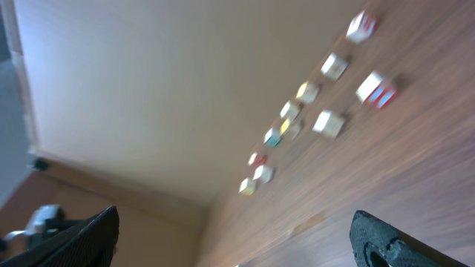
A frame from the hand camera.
Not the length, the width: how wide is the red-edged cube located at (376, 93) (m)?
0.041 metres.

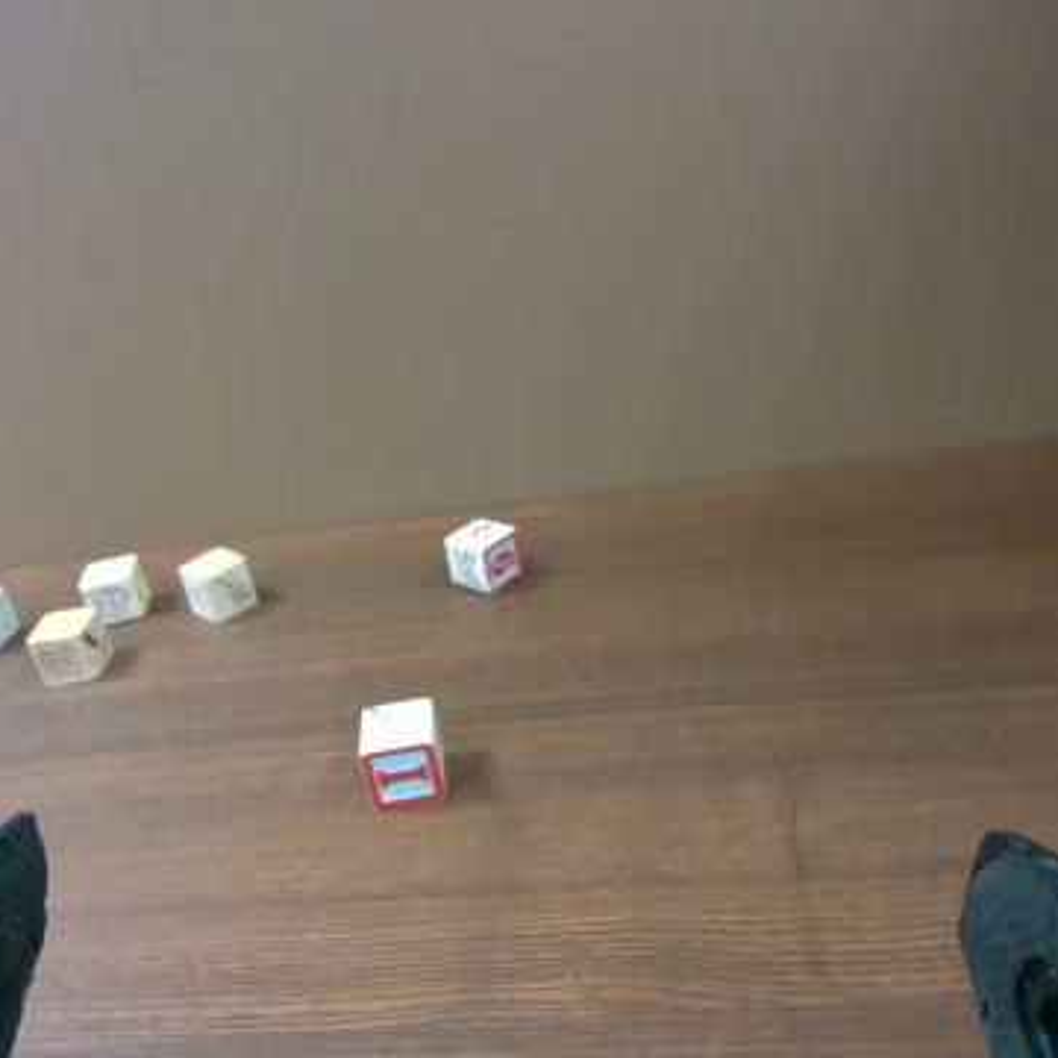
Not the length, the width: how wide is the red-marked cube located at (401, 733) (m)?
0.032 metres.

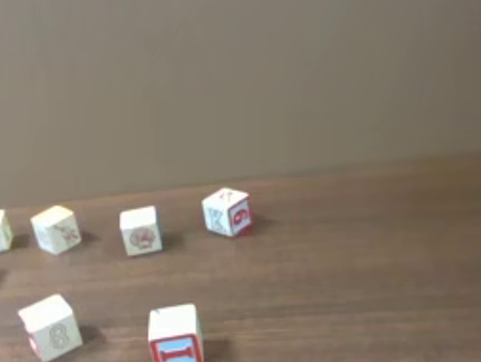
Not the length, the width: how wide is the white cube located at (48, 319) (m)?
0.031 metres.

